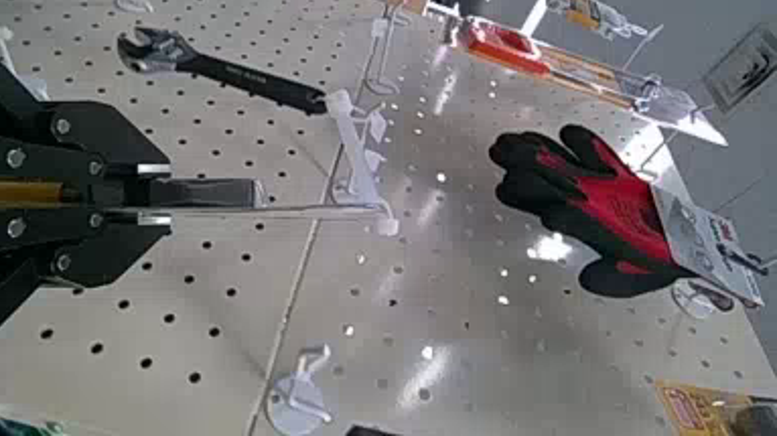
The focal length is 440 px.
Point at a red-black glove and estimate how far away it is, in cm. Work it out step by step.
Pixel: (575, 187)
Opposite edges: (519, 135), (664, 287)
Apparent size = √((664 - 519)² + (287 - 135)²) = 210 px
Actual size ≈ 14.8 cm
Distance from the camera = focal length · actual size / apparent size = 440 · 14.8 / 210 = 31.0 cm
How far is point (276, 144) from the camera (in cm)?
38.9
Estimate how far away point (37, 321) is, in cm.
24.9
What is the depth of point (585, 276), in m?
0.30
